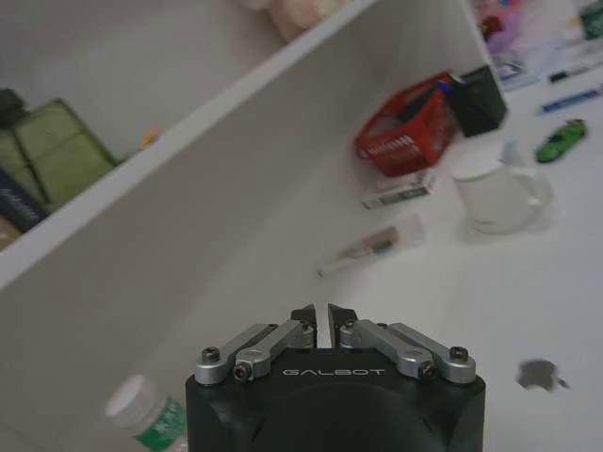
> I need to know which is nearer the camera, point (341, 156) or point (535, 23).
Point (341, 156).
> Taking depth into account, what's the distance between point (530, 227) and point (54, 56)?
About 65.4 centimetres.
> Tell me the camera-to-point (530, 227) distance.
About 47.0 centimetres.
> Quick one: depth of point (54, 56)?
About 47.9 centimetres.
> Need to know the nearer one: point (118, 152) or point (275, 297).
Point (118, 152).
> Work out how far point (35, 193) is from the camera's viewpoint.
About 34.9 centimetres.
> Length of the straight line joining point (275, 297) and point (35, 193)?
About 40.5 centimetres.
